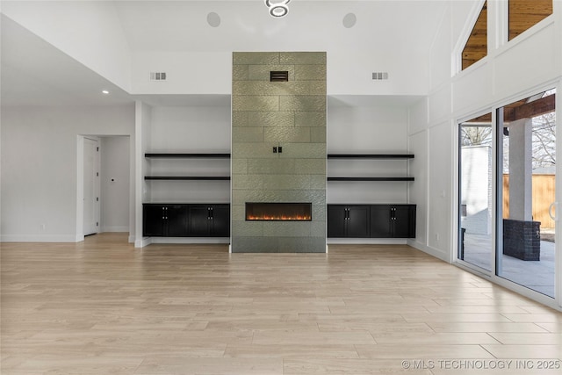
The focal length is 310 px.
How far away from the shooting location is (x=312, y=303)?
3.22m

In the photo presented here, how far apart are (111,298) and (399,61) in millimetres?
5945

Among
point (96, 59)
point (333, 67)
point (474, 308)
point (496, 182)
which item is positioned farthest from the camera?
point (333, 67)

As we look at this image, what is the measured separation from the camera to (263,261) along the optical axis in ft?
16.9

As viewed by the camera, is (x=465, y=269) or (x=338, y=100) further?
(x=338, y=100)

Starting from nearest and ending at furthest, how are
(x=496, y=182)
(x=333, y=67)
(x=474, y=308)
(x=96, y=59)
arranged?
(x=474, y=308) < (x=496, y=182) < (x=96, y=59) < (x=333, y=67)

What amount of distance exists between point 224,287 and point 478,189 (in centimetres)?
378

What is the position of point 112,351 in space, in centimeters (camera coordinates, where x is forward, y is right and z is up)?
(227, -122, -119)

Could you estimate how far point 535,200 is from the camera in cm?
345

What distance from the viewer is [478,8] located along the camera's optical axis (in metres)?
4.47

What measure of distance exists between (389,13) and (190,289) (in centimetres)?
534

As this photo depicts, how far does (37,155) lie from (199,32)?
182 inches

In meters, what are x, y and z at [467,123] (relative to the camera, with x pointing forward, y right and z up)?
(4.73, 2.83, 0.97)

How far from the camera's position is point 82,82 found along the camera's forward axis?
529 cm

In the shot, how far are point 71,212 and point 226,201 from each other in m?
3.42

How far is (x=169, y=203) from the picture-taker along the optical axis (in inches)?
252

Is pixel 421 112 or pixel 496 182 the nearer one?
pixel 496 182

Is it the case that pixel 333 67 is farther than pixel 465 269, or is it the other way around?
pixel 333 67

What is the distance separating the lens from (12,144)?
6.90 metres

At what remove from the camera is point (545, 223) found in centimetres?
330

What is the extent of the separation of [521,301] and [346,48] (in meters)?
4.75

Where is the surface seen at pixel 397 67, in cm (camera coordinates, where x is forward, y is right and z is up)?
(589, 219, 227)

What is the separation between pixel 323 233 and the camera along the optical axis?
19.2ft
